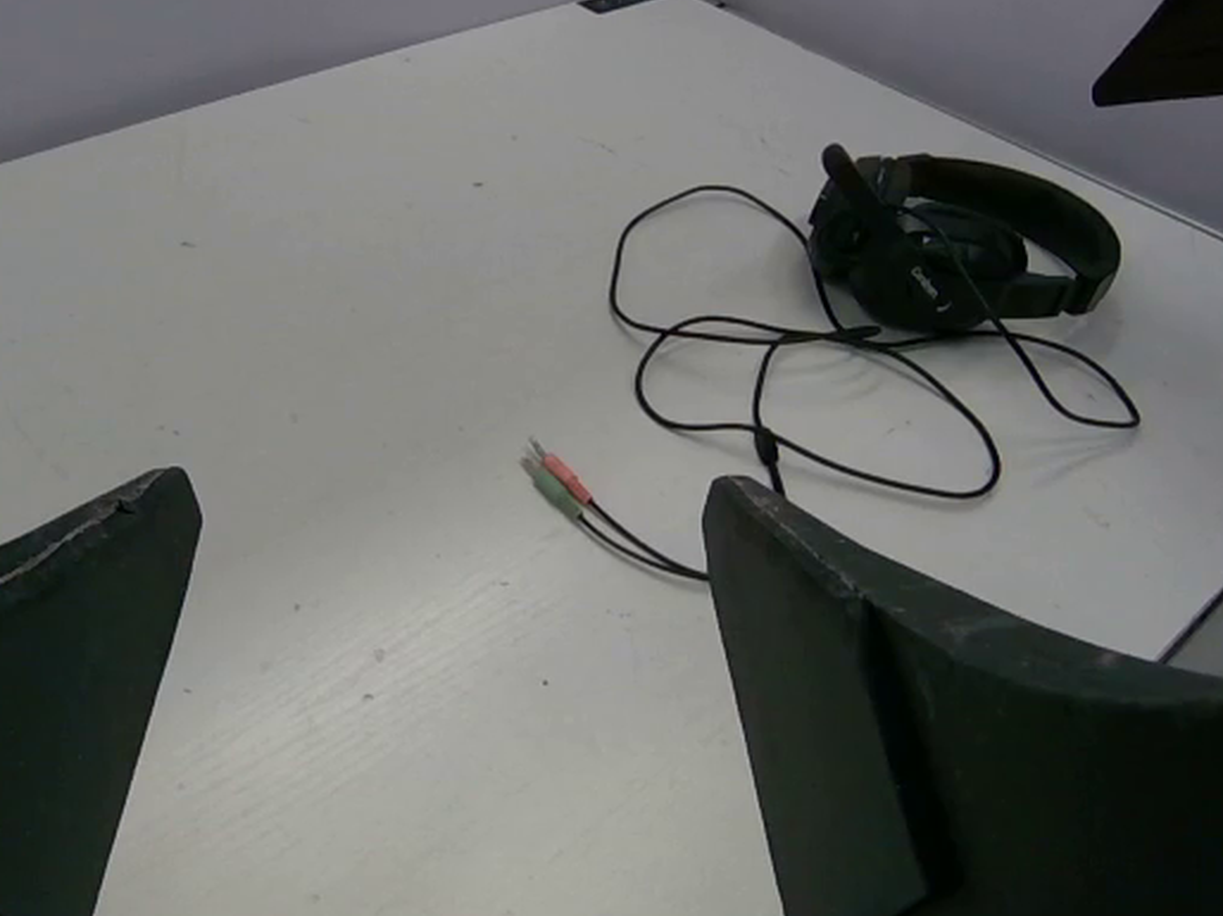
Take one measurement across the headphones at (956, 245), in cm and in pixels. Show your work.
True size ≈ 18.5 cm
Endpoints: (813, 231), (1120, 263)
Size in the image = √((1120 - 813)² + (263 - 231)²) = 309 px
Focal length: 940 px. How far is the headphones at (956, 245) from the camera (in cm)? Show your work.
Depth = focal length × true size / size in the image = 940 × 18.5 / 309 = 56.3 cm
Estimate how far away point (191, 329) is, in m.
0.553
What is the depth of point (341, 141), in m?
0.711
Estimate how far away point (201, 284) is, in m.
0.583
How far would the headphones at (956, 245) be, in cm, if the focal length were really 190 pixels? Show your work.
Depth = focal length × true size / size in the image = 190 × 18.5 / 309 = 11.4 cm
